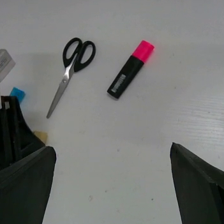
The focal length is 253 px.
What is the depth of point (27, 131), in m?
0.372
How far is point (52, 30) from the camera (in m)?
0.500
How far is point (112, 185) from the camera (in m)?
0.377
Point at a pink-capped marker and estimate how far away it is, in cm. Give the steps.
Position in the image: (131, 76)
Edge pixels: (111, 95), (150, 42)
Size in pixels = √((150 - 111)² + (95 - 42)²) = 66 px
Real size ≈ 10.7 cm
Depth = focal length · real size / size in pixels = 253 · 10.7 / 66 = 41.0 cm
